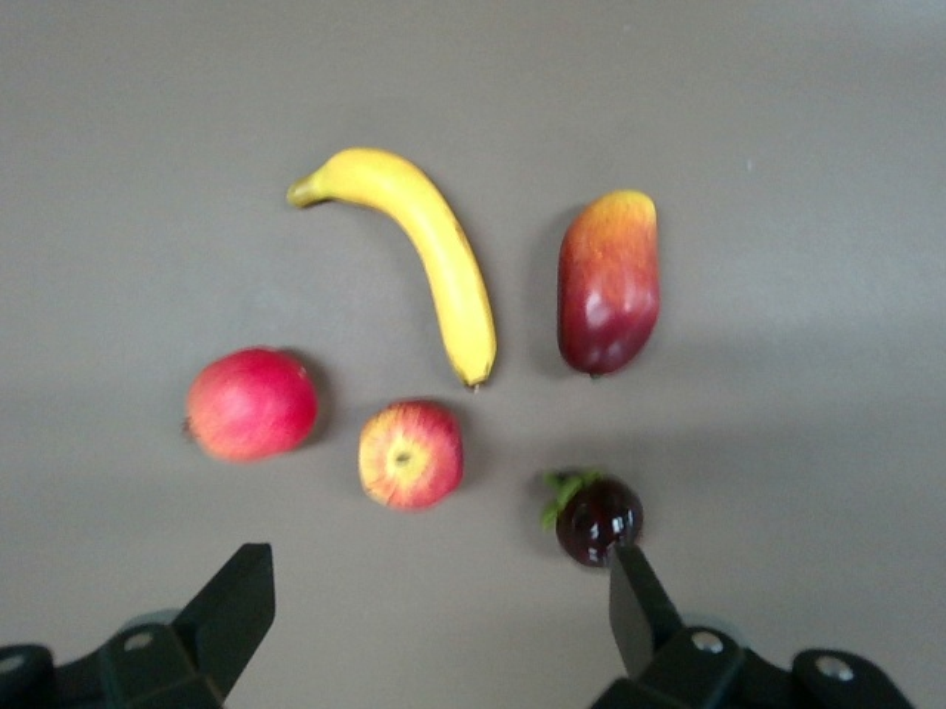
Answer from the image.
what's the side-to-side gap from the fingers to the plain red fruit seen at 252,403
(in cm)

12.8 cm to the left or so.

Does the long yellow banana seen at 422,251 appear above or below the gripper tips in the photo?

In the photo, the long yellow banana seen at 422,251 is above the gripper tips.

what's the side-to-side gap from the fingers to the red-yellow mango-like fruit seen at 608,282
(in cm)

9.0 cm to the right or so.

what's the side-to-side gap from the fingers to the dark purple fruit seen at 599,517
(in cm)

8.7 cm to the right or so.

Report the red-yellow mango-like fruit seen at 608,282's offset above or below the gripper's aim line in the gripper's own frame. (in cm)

Move 9.3 cm up.

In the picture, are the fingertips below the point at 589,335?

Yes.

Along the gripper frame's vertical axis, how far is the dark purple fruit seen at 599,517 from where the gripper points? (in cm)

The up/down offset of the dark purple fruit seen at 599,517 from the tool axis, in the end effector's frame, is 5.4 cm down.

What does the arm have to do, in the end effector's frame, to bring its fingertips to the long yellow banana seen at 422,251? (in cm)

Move the gripper 2.7 cm to the left, 11.5 cm up and 22.2 cm forward.

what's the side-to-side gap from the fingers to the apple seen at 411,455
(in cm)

3.1 cm to the left or so.

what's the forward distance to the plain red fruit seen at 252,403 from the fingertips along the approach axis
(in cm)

Estimated 18.8 cm.

